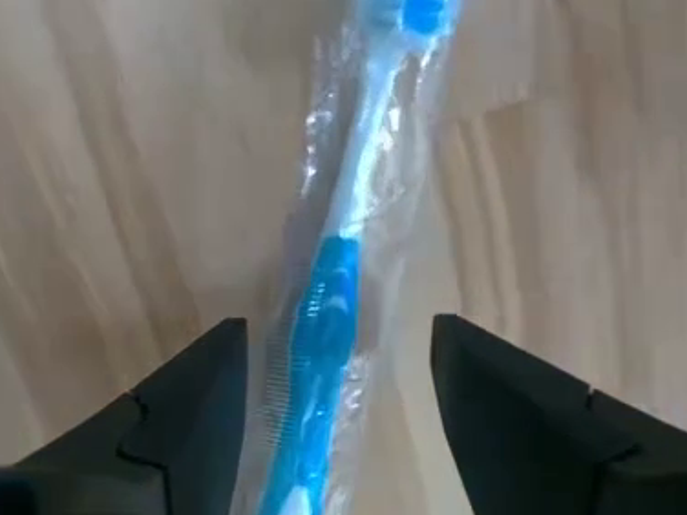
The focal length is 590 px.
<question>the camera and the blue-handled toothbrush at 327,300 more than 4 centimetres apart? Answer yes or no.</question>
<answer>Yes.</answer>
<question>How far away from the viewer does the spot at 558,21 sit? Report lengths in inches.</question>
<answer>About 4.3 inches.</answer>
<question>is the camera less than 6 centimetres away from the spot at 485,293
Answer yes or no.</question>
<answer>No.</answer>
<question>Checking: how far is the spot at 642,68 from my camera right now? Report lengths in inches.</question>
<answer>About 4.5 inches.</answer>
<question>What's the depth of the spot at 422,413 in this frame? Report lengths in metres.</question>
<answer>About 0.123 metres.</answer>
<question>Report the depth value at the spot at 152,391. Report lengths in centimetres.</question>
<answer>About 7.2 centimetres.</answer>
